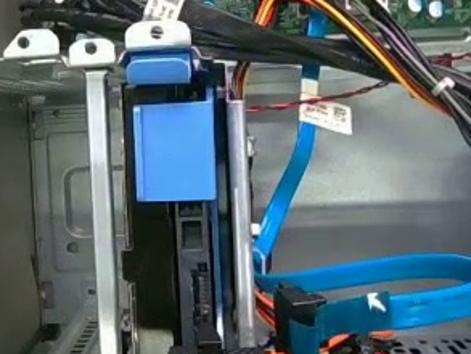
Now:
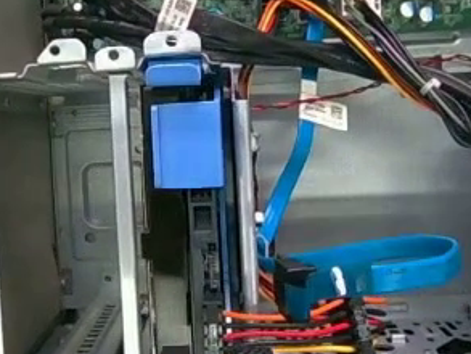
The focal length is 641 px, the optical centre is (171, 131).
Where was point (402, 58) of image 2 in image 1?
[413, 56]
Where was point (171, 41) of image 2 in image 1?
[156, 33]
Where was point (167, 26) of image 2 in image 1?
[155, 18]
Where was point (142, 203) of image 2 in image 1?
[123, 214]
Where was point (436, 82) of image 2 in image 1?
[449, 82]
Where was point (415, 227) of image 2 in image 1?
[421, 238]
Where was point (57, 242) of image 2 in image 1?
[37, 252]
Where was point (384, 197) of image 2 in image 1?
[389, 205]
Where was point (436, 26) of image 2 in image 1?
[446, 22]
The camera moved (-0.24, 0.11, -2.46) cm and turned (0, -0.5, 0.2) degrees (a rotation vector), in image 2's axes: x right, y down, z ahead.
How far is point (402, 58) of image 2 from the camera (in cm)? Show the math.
Same point in image 1: (413, 56)
Lens distortion: small
Without the rotation = (413, 56) rotated by (0, 0.5, -0.2) degrees = (419, 55)
Disparity in x = 419 − 402 = 17 px
Pixels from centre = 419 − 171 = 248 px
Depth = (focal length × move right − pixels from centre × move ahead) / disparity = (641 × (-0.24) − 248 × (-2.46)) / 17 = (-153.84 − (-610.08)) / 17 = 456.24 / 17 = 26.8 cm
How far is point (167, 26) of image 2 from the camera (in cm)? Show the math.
Same point in image 1: (155, 18)
Lens distortion: small
Without the rotation = (155, 18) rotated by (0, 0.5, -0.2) degrees = (160, 18)
Disparity in y = 18 − 26 = -8 px, too small to triangulate
Depth ≈ 26.9 cm
